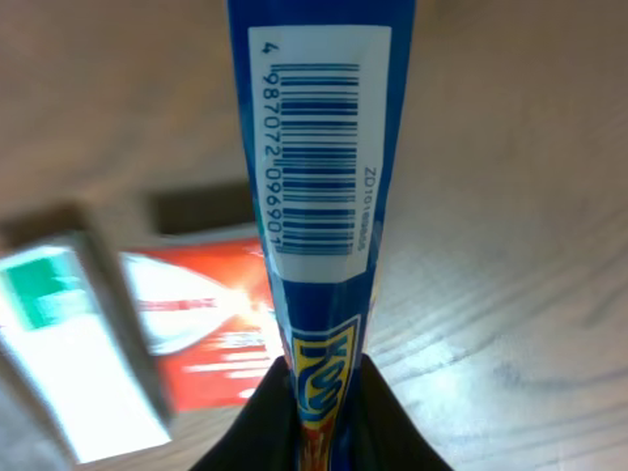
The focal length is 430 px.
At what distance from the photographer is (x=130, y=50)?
0.609 feet

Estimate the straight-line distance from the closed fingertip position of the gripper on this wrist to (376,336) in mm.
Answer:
140

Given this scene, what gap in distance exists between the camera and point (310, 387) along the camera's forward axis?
0.254 ft

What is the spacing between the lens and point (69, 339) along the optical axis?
8.15 inches

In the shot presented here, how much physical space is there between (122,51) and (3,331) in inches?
5.72

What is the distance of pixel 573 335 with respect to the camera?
22.4 centimetres

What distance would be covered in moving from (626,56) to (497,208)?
0.268 ft

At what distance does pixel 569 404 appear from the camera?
0.786 ft

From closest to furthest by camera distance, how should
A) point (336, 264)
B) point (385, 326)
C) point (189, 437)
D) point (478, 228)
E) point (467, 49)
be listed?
point (336, 264)
point (467, 49)
point (478, 228)
point (385, 326)
point (189, 437)

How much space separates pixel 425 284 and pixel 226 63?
142 mm

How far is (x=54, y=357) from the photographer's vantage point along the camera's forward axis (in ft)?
0.691

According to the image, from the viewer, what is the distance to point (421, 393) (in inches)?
9.51

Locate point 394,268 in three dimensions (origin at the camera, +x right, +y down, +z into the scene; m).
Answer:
(0.041, 0.017, 0.216)

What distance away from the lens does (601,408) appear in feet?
0.786

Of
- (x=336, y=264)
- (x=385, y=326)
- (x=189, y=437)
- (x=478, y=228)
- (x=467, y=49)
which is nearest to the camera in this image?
(x=336, y=264)

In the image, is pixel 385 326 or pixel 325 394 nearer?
pixel 325 394

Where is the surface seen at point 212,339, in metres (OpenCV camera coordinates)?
(-0.047, 0.048, 0.198)

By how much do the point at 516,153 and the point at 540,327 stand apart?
0.316 ft

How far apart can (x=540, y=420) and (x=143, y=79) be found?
11.04 inches

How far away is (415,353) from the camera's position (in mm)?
233

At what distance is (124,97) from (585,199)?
0.721ft

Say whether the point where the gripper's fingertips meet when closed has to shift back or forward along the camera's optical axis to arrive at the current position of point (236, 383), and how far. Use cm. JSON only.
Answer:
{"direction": "forward", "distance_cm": 11.2}

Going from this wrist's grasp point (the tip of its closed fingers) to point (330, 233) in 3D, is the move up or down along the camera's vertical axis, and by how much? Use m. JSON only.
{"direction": "up", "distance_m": 0.035}

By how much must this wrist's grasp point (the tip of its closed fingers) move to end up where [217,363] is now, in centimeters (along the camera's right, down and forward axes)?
(-4.7, 2.6, 10.8)

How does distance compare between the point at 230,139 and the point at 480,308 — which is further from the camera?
the point at 480,308

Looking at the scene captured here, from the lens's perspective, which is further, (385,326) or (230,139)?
(385,326)

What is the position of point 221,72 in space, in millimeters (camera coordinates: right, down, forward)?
(-40, -72, 187)
